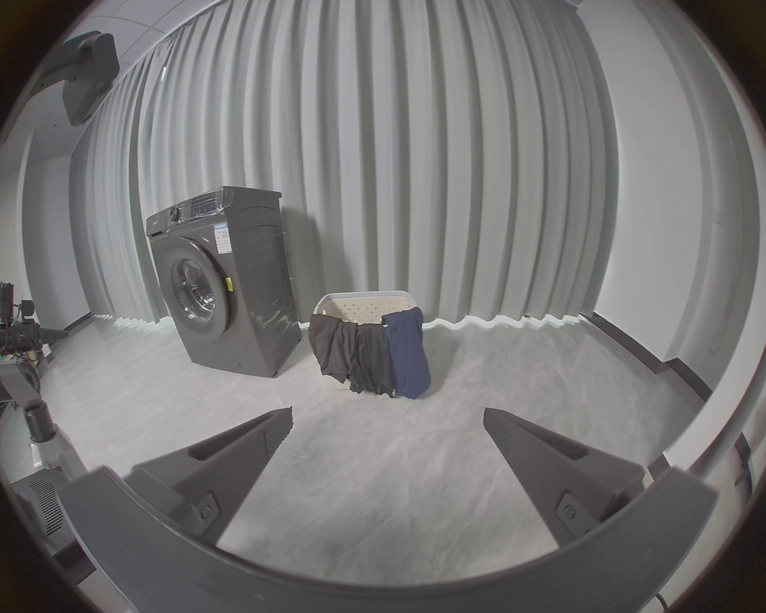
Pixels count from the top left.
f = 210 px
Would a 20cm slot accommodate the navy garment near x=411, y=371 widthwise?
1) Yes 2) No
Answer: 1
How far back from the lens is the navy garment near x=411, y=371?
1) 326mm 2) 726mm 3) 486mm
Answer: 2
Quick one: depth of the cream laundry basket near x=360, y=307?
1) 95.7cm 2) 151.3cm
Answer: 1
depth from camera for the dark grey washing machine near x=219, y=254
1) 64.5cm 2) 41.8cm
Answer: 1
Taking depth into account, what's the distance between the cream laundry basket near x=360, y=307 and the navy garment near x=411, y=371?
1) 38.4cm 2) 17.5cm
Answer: 1
